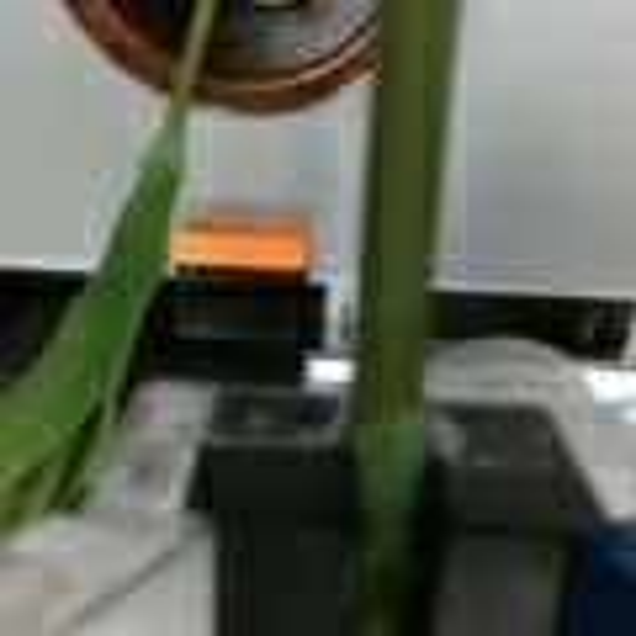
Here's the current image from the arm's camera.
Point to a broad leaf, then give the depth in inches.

(98, 357), 5.8in

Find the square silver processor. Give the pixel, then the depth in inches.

I don't see the square silver processor anywhere in the frame.

